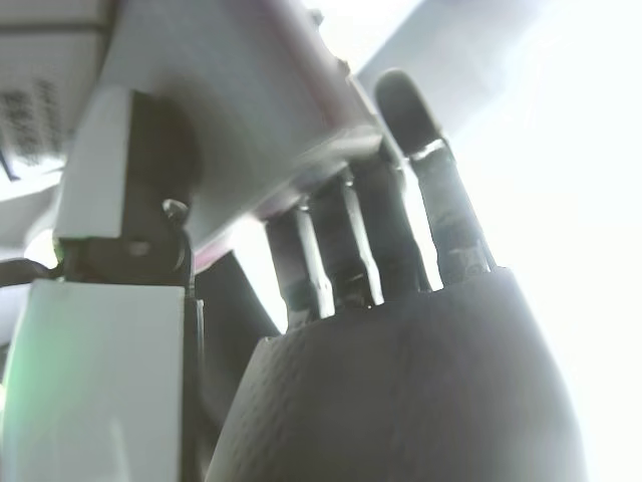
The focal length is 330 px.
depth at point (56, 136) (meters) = 0.136
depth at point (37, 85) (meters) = 0.109
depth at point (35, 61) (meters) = 0.100
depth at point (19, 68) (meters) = 0.099
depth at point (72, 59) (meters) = 0.107
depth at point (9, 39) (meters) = 0.089
